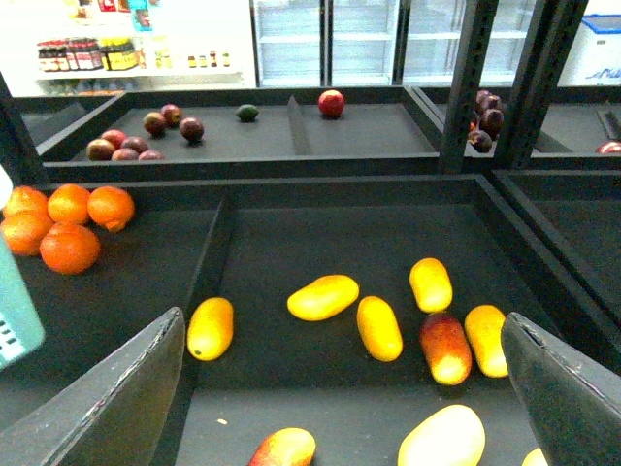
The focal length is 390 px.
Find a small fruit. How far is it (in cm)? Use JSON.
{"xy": [287, 447], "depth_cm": 44.0}
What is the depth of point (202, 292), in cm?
65.7
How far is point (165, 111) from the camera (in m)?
1.411
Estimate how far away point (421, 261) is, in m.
0.709
